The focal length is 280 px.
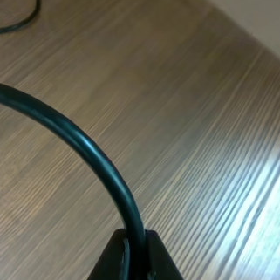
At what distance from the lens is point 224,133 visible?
0.455m

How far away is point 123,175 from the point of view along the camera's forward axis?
39.5cm

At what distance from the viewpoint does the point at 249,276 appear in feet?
1.312

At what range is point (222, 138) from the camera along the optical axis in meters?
0.452

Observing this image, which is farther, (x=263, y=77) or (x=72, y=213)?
(x=263, y=77)

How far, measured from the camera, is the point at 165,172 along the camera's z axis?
0.412 metres

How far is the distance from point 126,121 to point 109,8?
201mm

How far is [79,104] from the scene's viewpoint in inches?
16.11

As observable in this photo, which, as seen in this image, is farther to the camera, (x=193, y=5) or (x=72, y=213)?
(x=193, y=5)

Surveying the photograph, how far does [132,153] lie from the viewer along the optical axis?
408mm

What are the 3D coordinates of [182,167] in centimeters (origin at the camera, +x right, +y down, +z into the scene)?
(6.2, 4.0, 42.1)

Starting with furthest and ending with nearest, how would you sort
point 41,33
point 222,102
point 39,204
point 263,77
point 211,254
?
point 263,77 > point 222,102 > point 41,33 > point 211,254 > point 39,204

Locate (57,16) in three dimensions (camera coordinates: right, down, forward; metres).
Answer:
(-0.130, -0.193, 0.440)

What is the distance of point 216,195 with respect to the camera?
1.383 ft

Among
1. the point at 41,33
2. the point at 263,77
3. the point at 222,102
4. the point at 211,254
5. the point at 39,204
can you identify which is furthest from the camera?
the point at 263,77

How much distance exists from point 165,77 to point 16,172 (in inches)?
10.40

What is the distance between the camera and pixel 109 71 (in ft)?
1.431

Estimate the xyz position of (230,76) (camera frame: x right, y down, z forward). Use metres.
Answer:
(0.155, -0.110, 0.490)

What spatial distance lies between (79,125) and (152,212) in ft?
0.522

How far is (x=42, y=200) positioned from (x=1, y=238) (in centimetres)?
6.2

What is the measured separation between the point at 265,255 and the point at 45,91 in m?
0.400

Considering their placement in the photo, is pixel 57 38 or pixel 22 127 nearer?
pixel 22 127

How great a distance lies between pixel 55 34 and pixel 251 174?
0.374 m
